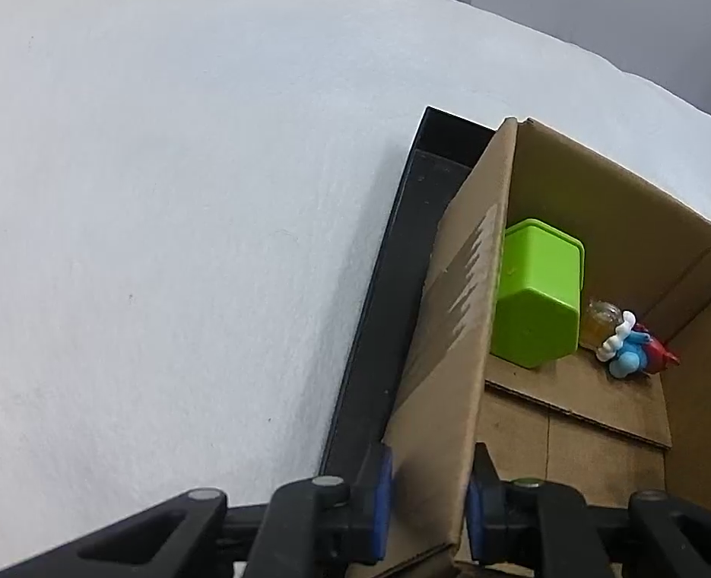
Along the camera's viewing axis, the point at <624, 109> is 0.529 m out.
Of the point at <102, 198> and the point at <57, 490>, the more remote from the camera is the point at <102, 198>.
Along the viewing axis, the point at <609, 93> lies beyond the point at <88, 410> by 0.323 m.
